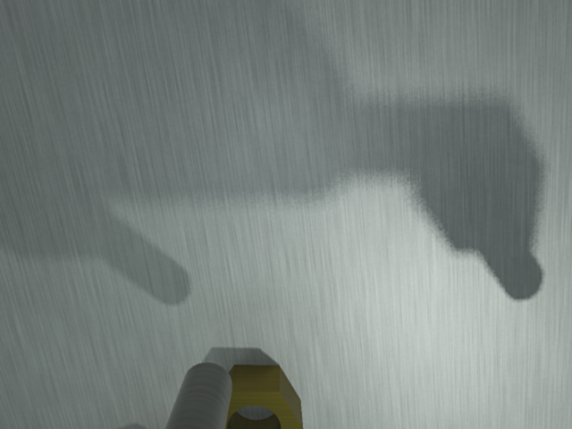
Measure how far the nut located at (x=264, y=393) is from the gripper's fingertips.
44 millimetres
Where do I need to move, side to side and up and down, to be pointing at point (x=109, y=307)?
Left: 88 millimetres, up: 7 millimetres
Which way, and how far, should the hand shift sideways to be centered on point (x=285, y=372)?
Left: 33 millimetres
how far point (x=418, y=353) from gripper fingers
32 millimetres
